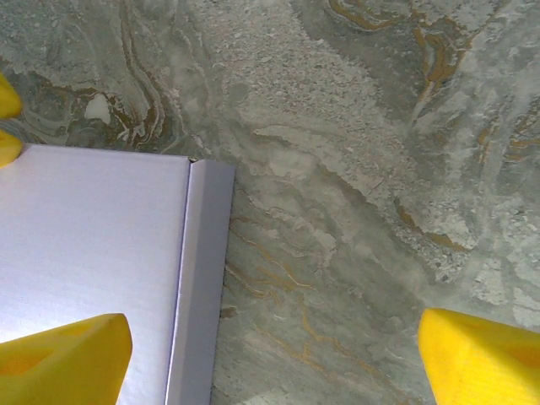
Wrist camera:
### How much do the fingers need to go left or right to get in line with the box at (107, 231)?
Estimate: 8.0 cm to the left.

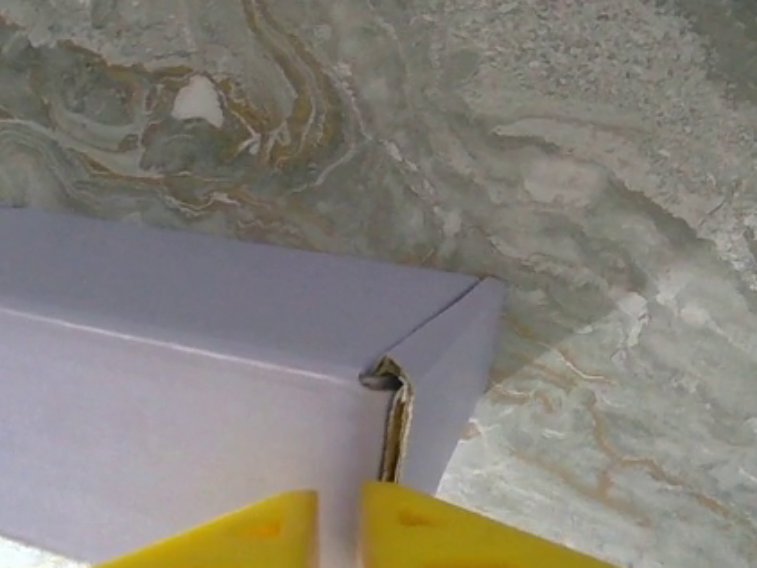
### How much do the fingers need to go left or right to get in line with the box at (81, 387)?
Estimate: 4.3 cm to the left.

